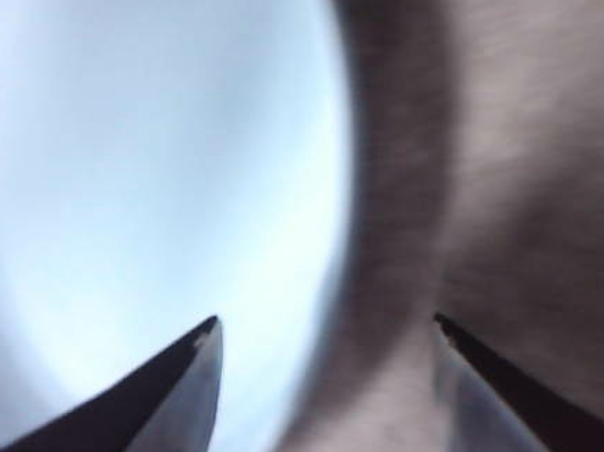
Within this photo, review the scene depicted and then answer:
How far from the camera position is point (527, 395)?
9.6cm

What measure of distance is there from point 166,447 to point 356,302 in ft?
0.207

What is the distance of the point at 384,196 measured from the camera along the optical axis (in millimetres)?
144

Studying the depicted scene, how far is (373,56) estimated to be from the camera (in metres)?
0.145

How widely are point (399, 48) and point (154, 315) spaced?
10.6 centimetres

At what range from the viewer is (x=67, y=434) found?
0.085 m

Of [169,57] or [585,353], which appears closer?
[585,353]

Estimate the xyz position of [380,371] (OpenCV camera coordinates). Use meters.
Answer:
(0.018, 0.034, 0.145)

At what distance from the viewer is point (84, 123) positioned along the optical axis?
21.0cm

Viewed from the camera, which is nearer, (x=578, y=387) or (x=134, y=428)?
(x=134, y=428)

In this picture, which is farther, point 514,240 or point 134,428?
point 514,240

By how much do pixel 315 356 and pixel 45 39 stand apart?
0.150 m

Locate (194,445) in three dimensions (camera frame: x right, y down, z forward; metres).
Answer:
(-0.019, 0.038, 0.111)

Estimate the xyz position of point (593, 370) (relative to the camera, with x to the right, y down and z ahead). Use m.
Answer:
(0.055, 0.027, 0.117)

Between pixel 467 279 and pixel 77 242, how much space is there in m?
0.136

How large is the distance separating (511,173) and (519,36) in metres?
0.028

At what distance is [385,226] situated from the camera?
0.472ft

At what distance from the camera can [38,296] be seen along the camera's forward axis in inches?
8.75

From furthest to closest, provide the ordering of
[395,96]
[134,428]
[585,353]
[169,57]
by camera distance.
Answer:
[169,57] → [395,96] → [585,353] → [134,428]

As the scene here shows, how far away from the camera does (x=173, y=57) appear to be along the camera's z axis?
0.184 meters

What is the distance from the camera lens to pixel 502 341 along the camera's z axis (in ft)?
0.418

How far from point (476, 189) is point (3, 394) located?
0.552ft

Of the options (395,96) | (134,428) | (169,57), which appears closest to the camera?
(134,428)
